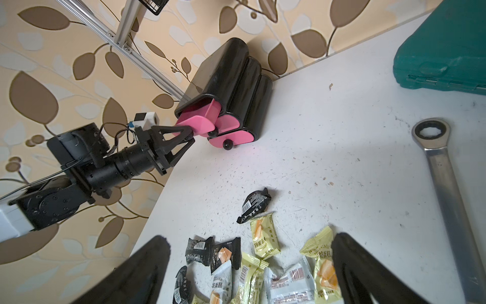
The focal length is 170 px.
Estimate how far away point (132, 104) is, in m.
0.731
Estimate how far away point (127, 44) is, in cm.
70.2
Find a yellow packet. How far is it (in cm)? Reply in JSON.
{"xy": [265, 241], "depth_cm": 29.2}
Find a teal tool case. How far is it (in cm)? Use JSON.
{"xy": [439, 60], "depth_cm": 21.5}
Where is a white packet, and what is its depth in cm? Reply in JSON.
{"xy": [221, 286], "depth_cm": 29.9}
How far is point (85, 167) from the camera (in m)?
0.317
